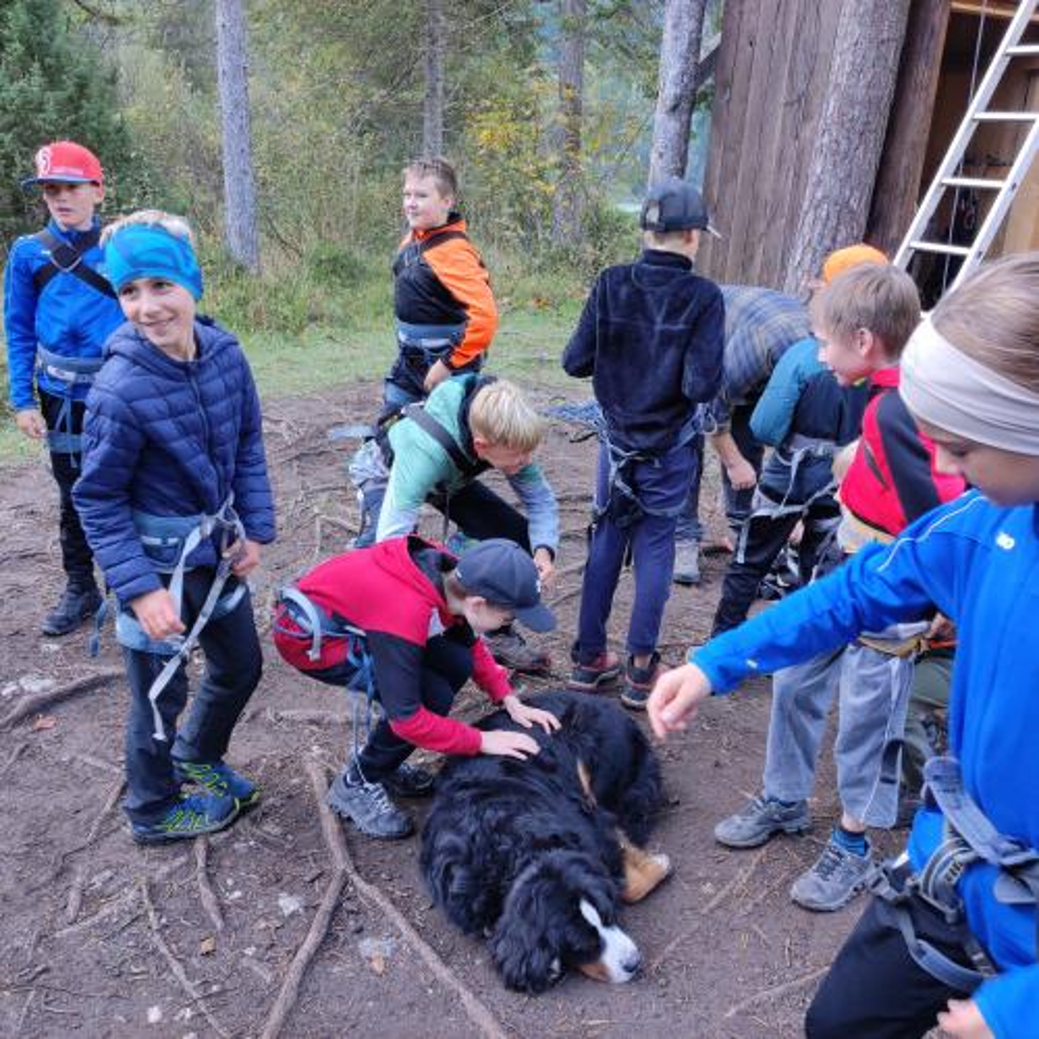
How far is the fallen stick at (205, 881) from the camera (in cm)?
309.3
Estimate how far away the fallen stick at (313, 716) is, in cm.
410.9
